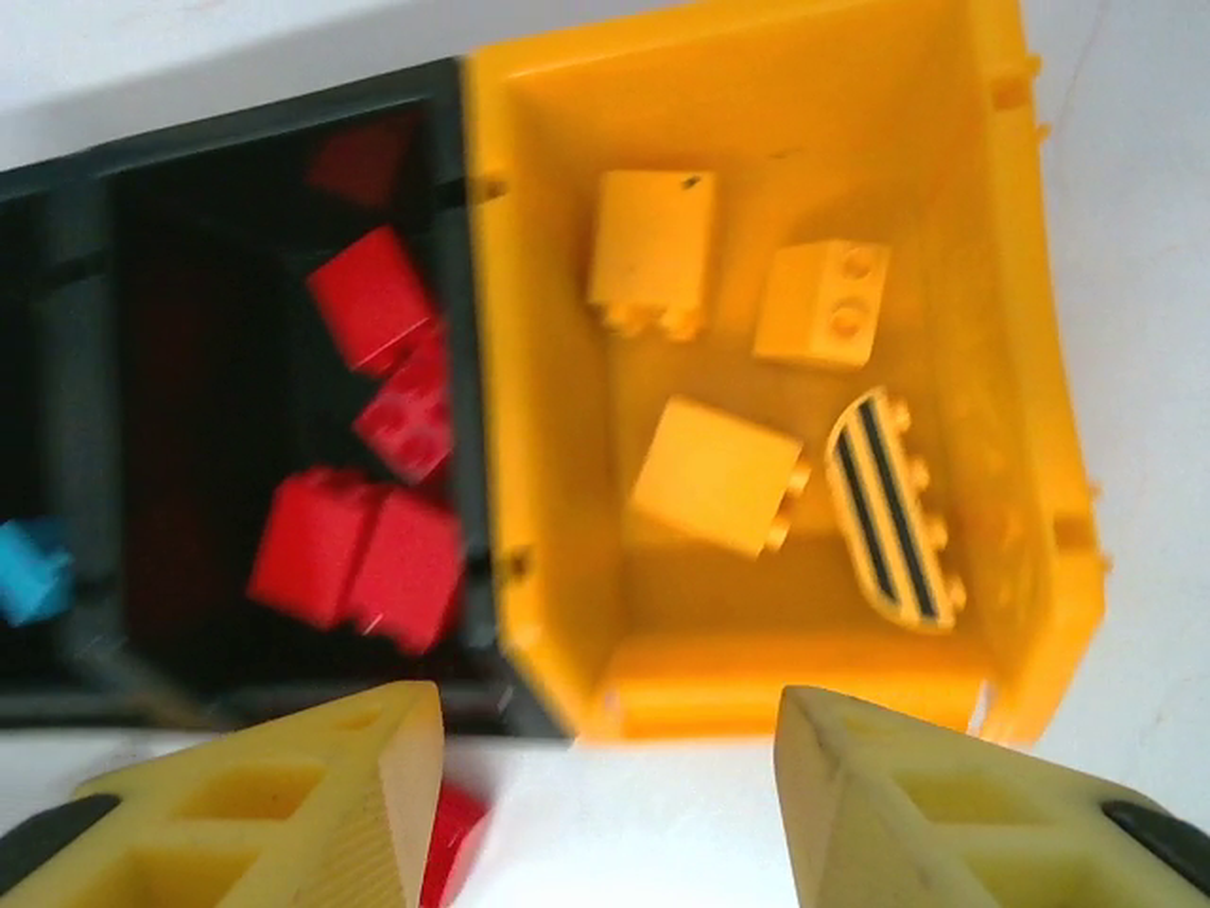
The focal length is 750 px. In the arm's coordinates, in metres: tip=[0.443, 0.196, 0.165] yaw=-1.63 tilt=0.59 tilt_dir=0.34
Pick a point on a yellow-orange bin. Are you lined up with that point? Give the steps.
Yellow-orange bin: pixel (866, 122)
Spot straight below the gripper: (725, 594)
Error right in the picture ~ 0.042 m
Error up in the picture ~ 0.134 m
Picture right, in the arm's axes = (cos(yaw), sin(yaw)) = (cos(-1.63), sin(-1.63)) = (-0.059, -0.998)
Picture up, in the arm's axes = (-sin(yaw), cos(yaw)) = (0.998, -0.059)
Move = error right * picture right + error up * picture up = 0.042 * (-0.059, -0.998) + 0.134 * (0.998, -0.059) = (0.131, -0.050) m
Goal = tip + move = (0.443, 0.196) + (0.131, -0.050) = (0.574, 0.146) m
Length of the move = sqrt(0.131**2 + (-0.050)**2) = 0.140 m
Lined up (within 0.02 m)? 0.140 >= 0.02, so no
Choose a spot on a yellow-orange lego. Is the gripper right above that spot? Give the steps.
Yellow-orange lego: pixel (721, 473)
Spot straight below the gripper: (725, 594)
Error right in the picture ~ 0.002 m
Error up in the picture ~ 0.036 m
Picture right, in the arm's axes = (cos(yaw), sin(yaw)) = (cos(-1.63), sin(-1.63)) = (-0.059, -0.998)
Picture up, in the arm's axes = (-sin(yaw), cos(yaw)) = (0.998, -0.059)
Move = error right * picture right + error up * picture up = 0.002 * (-0.059, -0.998) + 0.036 * (0.998, -0.059) = (0.036, -0.004) m
Goal = tip + move = (0.443, 0.196) + (0.036, -0.004) = (0.479, 0.192) m
Length of the move = sqrt(0.036**2 + (-0.004)**2) = 0.036 m
Lined up (within 0.02 m)? 0.036 >= 0.02, so no
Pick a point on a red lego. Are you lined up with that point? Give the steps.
Red lego: pixel (371, 297)
Spot straight below the gripper: (725, 594)
Error right in the picture ~ -0.117 m
Error up in the picture ~ 0.098 m
Picture right, in the arm's axes = (cos(yaw), sin(yaw)) = (cos(-1.63), sin(-1.63)) = (-0.059, -0.998)
Picture up, in the arm's axes = (-sin(yaw), cos(yaw)) = (0.998, -0.059)
Move = error right * picture right + error up * picture up = -0.117 * (-0.059, -0.998) + 0.098 * (0.998, -0.059) = (0.105, 0.111) m
Goal = tip + move = (0.443, 0.196) + (0.105, 0.111) = (0.548, 0.307) m
Length of the move = sqrt(0.105**2 + 0.111**2) = 0.153 m
Lined up (within 0.02 m)? 0.153 >= 0.02, so no
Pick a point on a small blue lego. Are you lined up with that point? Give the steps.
Small blue lego: pixel (34, 562)
Spot straight below the gripper: (725, 594)
Error right in the picture ~ -0.244 m
Error up in the picture ~ 0.007 m
Picture right, in the arm's axes = (cos(yaw), sin(yaw)) = (cos(-1.63), sin(-1.63)) = (-0.059, -0.998)
Picture up, in the arm's axes = (-sin(yaw), cos(yaw)) = (0.998, -0.059)
Move = error right * picture right + error up * picture up = -0.244 * (-0.059, -0.998) + 0.007 * (0.998, -0.059) = (0.021, 0.243) m
Goal = tip + move = (0.443, 0.196) + (0.021, 0.243) = (0.464, 0.439) m
Length of the move = sqrt(0.021**2 + 0.243**2) = 0.244 m
Lined up (within 0.02 m)? 0.244 >= 0.02, so no
